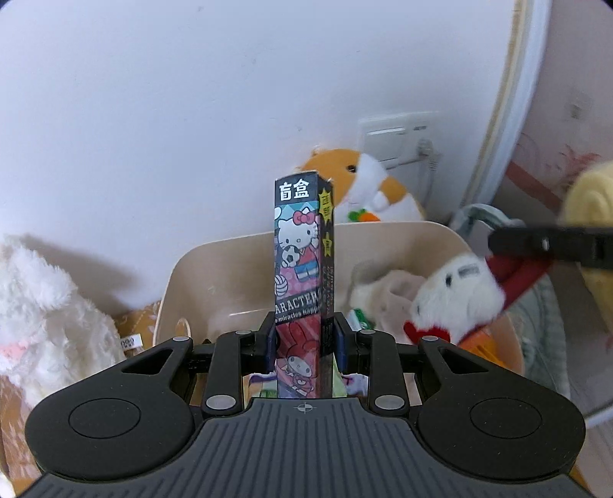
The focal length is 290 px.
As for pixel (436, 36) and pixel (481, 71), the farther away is pixel (481, 71).
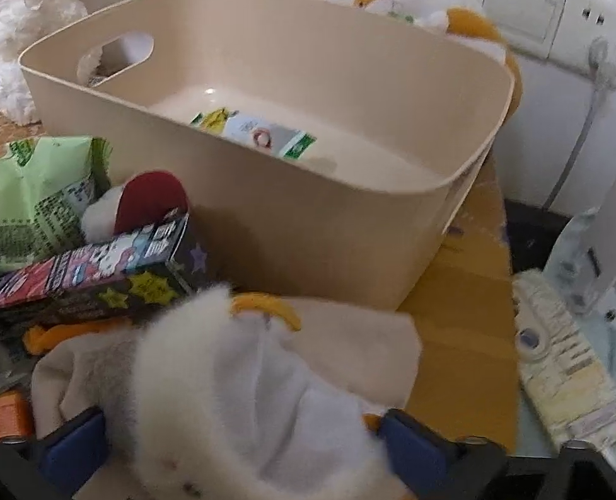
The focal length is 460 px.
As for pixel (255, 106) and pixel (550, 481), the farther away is pixel (255, 106).
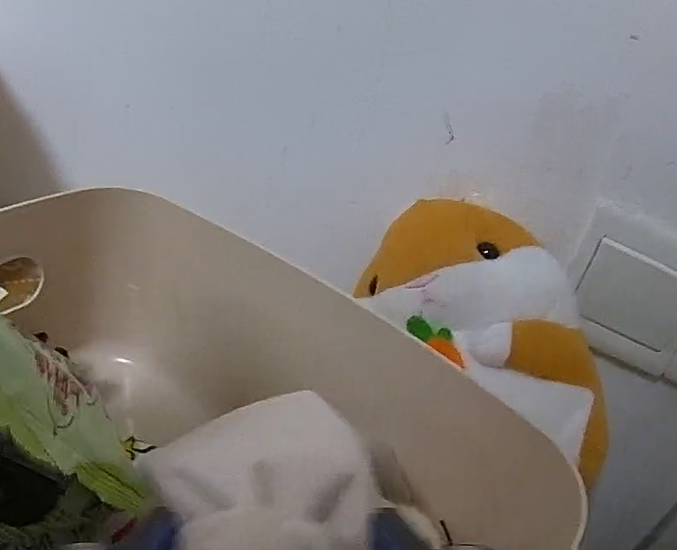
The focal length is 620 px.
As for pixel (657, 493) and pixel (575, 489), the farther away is pixel (657, 493).
